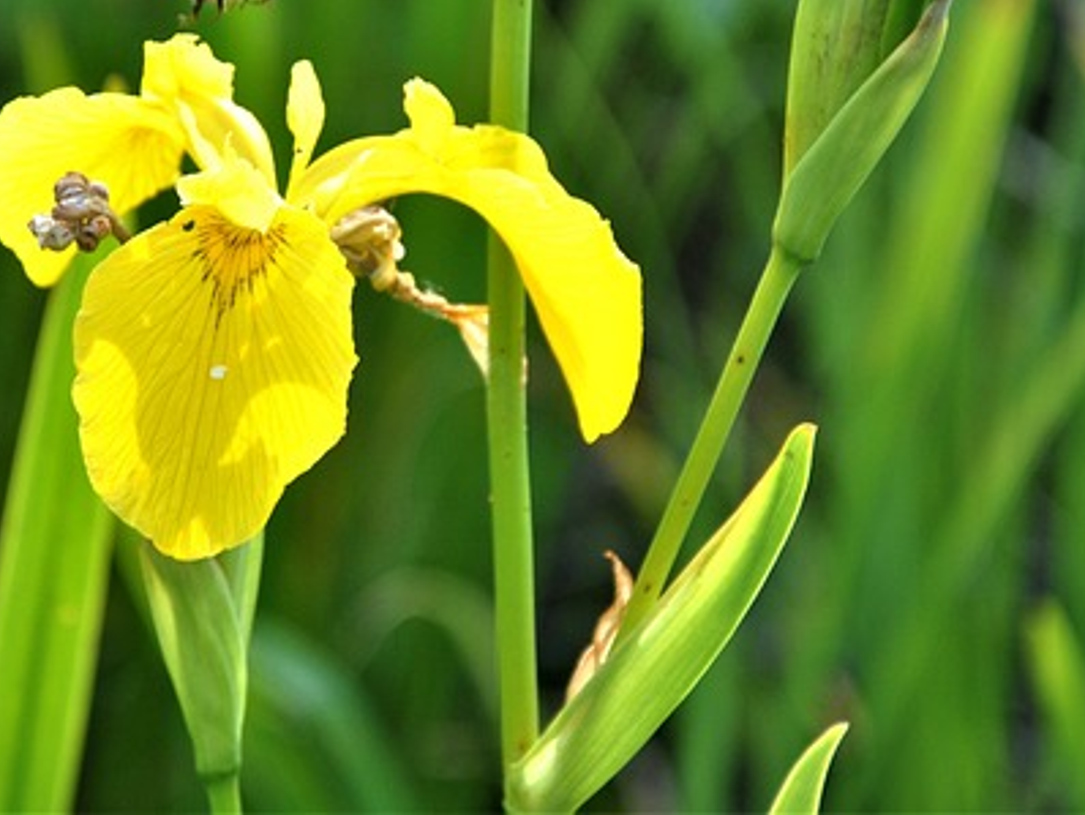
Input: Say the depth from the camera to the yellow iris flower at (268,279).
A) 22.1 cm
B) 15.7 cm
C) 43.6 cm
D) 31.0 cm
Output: C)
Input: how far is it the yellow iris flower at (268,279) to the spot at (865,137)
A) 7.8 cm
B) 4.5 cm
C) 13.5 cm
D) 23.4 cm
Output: A)
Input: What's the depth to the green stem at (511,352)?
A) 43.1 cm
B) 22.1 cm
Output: A)
